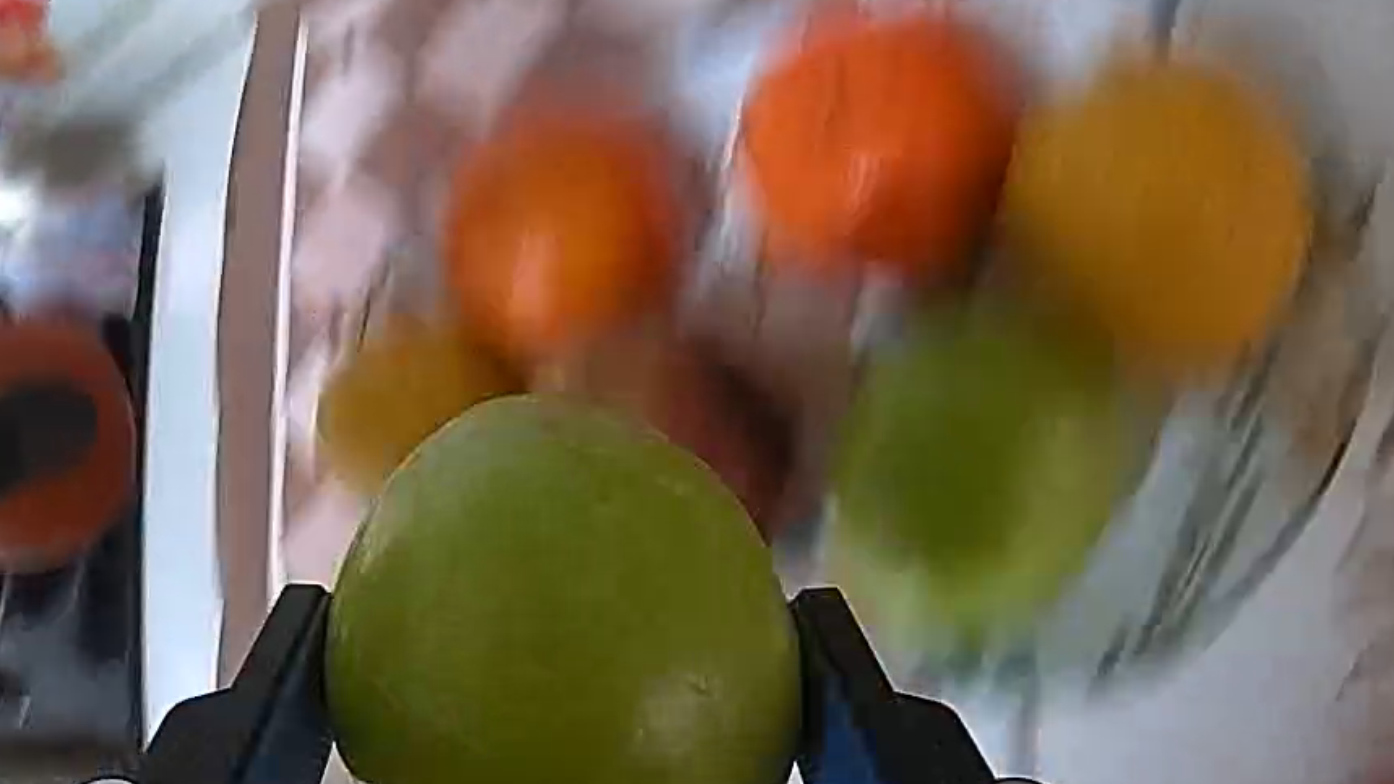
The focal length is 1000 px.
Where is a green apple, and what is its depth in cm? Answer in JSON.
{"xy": [562, 654], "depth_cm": 8.9}
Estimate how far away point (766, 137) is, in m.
0.198
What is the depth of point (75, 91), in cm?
53.7
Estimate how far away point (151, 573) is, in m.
0.463
